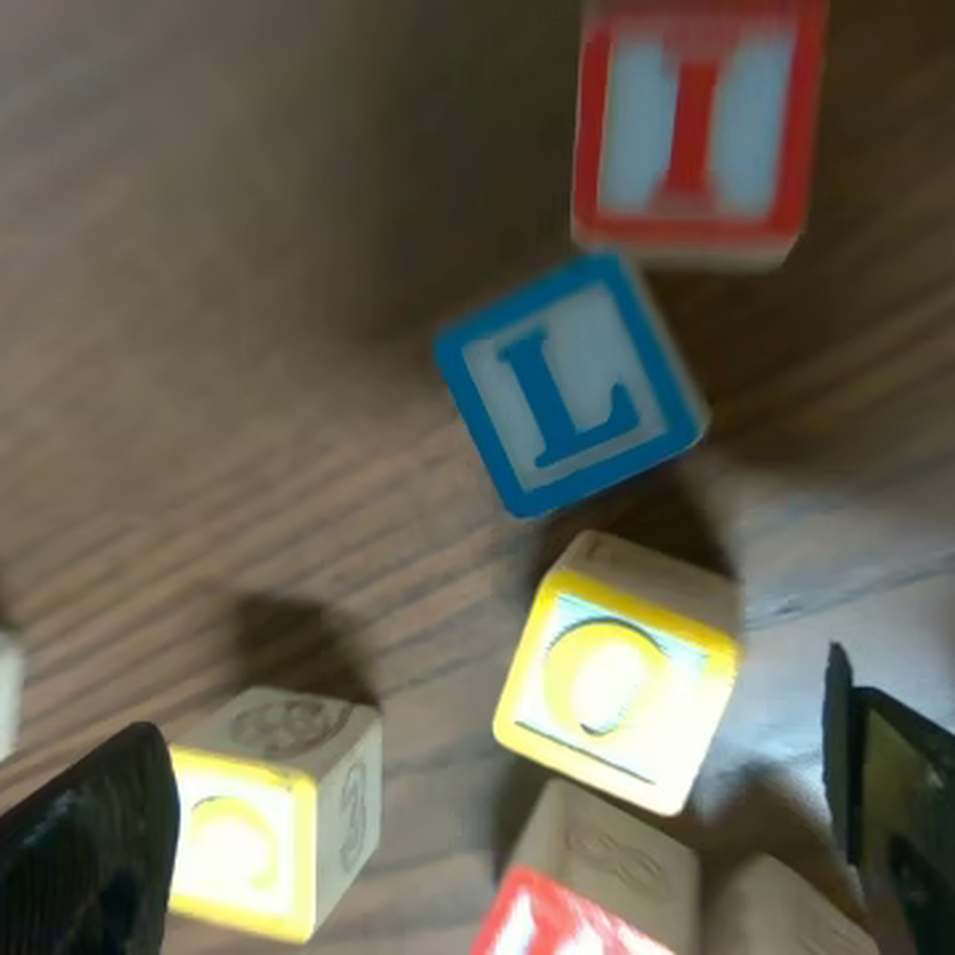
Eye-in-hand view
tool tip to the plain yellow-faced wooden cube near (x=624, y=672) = 3 cm.
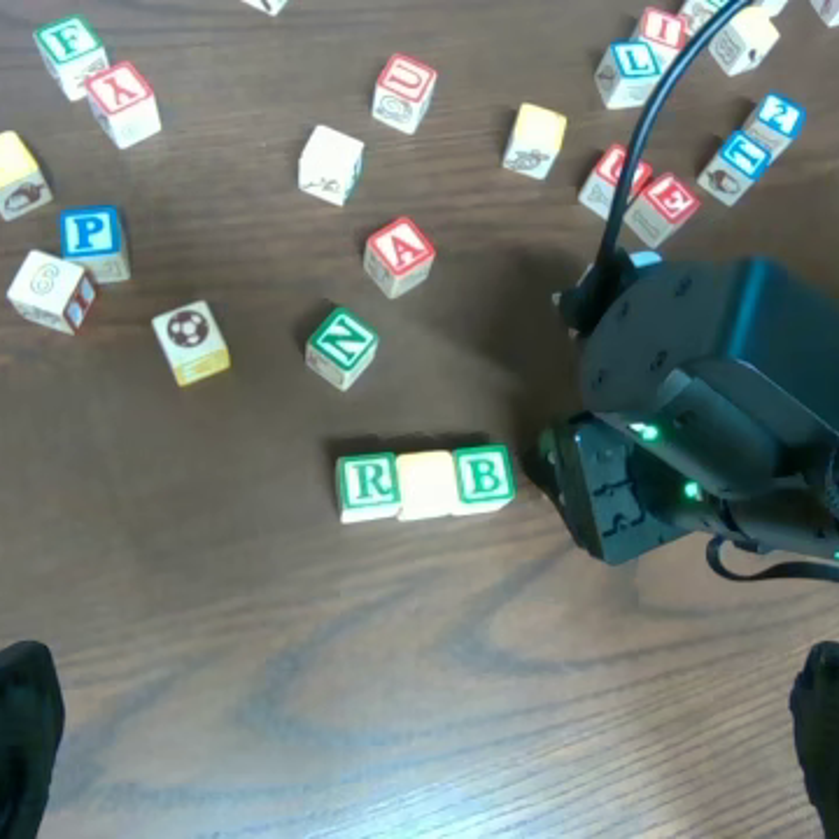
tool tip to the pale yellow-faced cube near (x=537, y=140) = 44 cm.
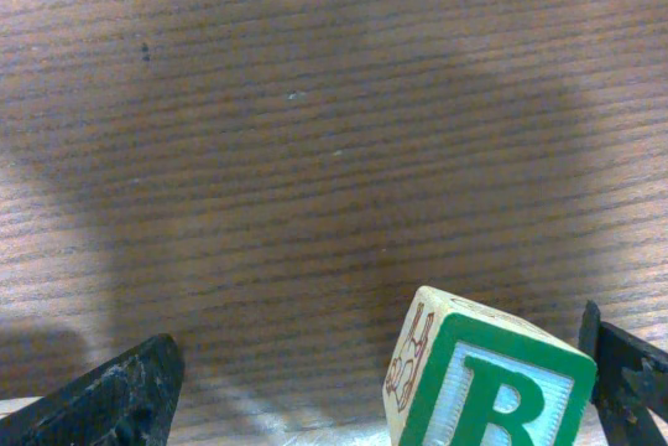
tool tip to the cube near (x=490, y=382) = 4 cm.
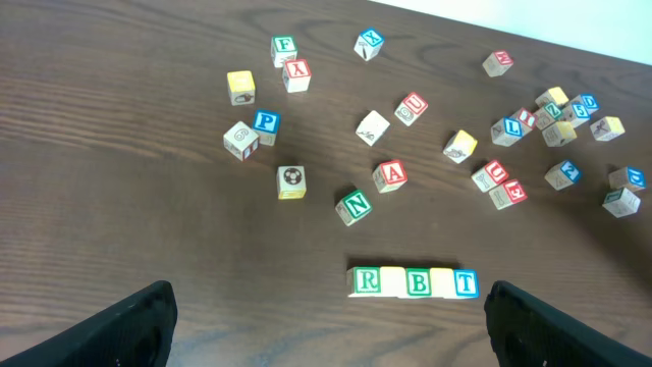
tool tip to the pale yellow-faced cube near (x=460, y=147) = 42 cm.
